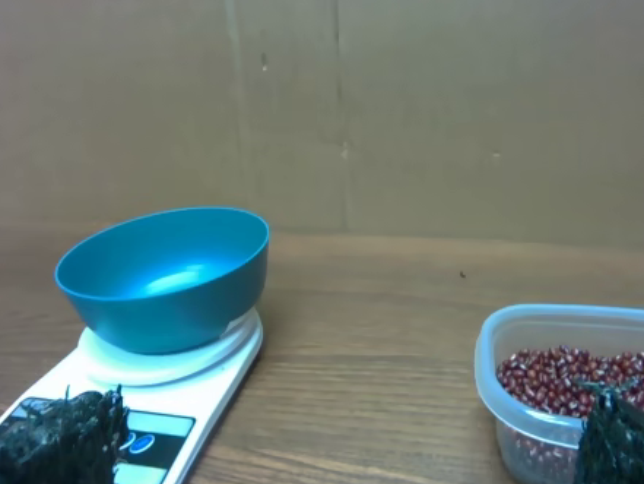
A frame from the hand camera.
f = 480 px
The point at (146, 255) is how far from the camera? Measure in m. 0.461m
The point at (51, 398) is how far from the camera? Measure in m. 0.361m
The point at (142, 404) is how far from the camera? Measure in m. 0.346m
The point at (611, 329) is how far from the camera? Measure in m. 0.309m
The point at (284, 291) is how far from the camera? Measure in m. 0.521m
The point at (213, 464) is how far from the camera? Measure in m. 0.320m
